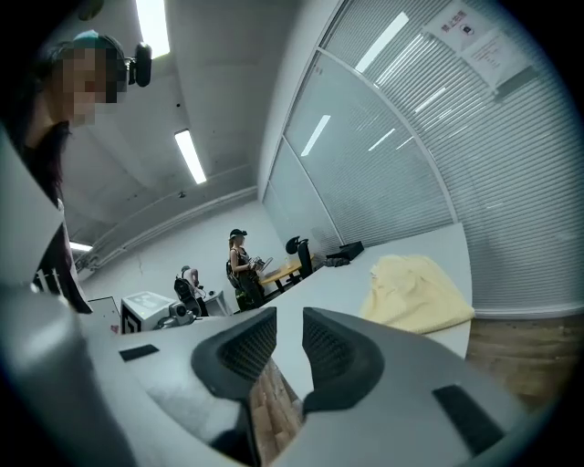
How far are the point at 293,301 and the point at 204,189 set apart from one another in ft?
12.078

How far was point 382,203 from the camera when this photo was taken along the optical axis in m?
0.915

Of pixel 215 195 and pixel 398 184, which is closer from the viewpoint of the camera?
pixel 398 184

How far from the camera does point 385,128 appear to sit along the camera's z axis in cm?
64.1

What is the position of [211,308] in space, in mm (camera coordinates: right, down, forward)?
(-1772, 1606, 2550)

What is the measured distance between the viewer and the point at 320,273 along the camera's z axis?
3.432ft

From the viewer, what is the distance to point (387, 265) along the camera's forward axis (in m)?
0.542

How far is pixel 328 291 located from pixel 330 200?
1.005m

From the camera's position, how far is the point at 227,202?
3099 mm

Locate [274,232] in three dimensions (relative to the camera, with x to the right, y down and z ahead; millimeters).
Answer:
(-467, -77, 3483)

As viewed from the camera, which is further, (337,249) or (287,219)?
(287,219)

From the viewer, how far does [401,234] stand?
86.9 cm

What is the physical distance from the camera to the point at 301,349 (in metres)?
0.349

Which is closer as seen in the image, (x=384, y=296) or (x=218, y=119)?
(x=384, y=296)

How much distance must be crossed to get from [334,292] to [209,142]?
327.2 centimetres

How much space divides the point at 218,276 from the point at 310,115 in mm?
3399

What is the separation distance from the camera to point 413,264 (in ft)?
1.419

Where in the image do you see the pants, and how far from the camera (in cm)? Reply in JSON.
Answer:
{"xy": [415, 295], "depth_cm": 29.2}
